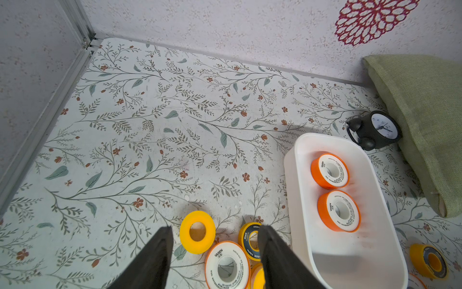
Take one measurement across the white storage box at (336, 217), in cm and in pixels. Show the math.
True span: about 17.5 cm
Endpoints: (291, 233), (384, 201)
Span in pixels = sqrt((384 - 291)^2 + (233 - 201)^2) = 98 px
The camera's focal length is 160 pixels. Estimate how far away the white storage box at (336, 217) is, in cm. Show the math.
Depth = focal length * true span / span in pixels = 160 * 17.5 / 98 = 28.6 cm
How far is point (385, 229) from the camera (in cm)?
27.6
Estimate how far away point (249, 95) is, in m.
0.42
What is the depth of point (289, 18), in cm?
40.5
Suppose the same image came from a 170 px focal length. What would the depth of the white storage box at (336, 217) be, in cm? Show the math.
Depth = focal length * true span / span in pixels = 170 * 17.5 / 98 = 30.4 cm
